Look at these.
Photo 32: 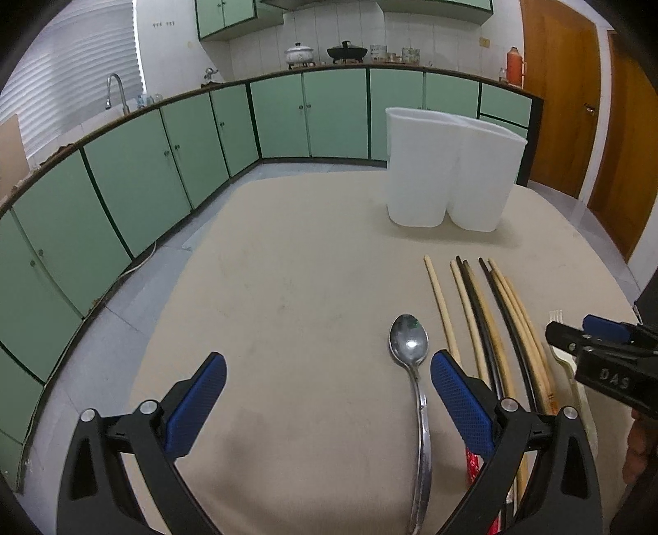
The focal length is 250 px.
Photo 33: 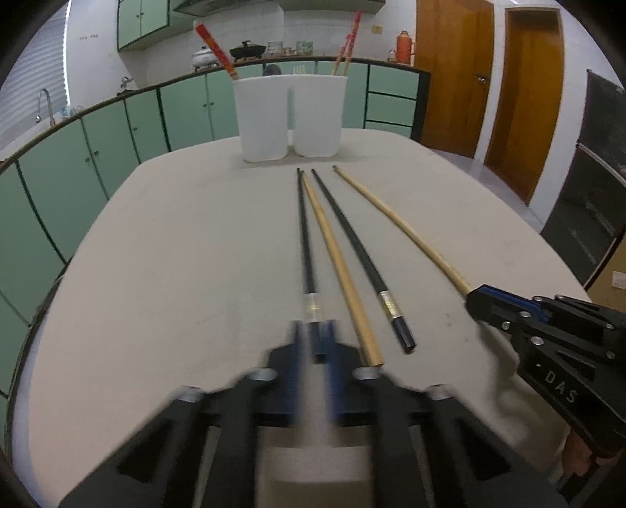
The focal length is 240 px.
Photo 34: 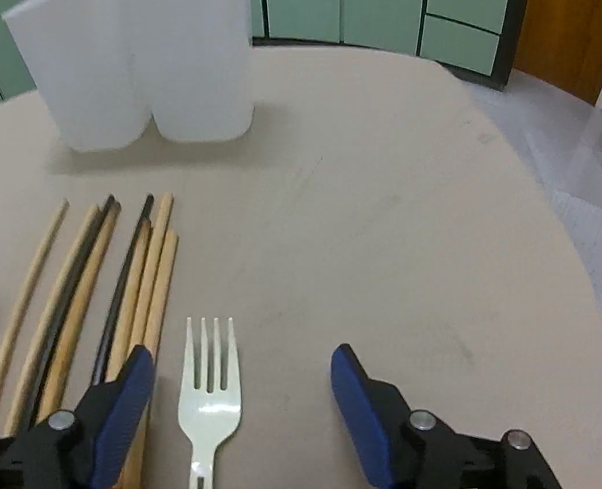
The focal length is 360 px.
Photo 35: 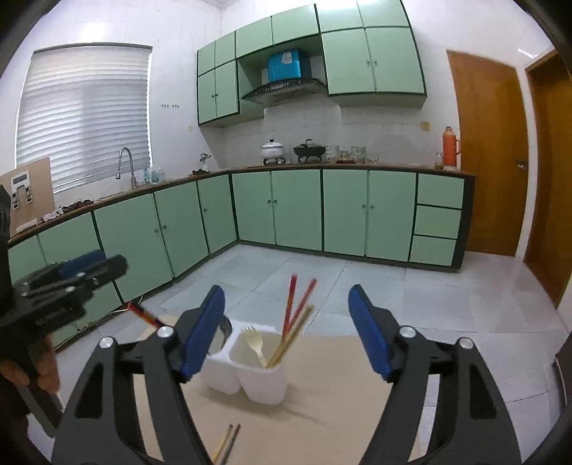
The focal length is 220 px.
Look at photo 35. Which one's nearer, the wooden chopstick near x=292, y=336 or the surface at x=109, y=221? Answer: The wooden chopstick near x=292, y=336
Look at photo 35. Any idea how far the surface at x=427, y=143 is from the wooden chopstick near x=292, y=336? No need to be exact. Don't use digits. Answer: Two thousand seventy-two millimetres
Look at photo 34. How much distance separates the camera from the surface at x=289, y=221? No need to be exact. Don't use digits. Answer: One hundred eighty millimetres
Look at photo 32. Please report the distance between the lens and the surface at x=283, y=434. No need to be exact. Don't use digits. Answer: One hundred twenty-nine millimetres
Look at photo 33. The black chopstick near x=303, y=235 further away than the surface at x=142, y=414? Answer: Yes
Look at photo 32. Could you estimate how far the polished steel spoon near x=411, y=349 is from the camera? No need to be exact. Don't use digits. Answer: One hundred fifty-nine millimetres
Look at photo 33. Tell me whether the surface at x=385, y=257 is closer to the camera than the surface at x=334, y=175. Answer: Yes
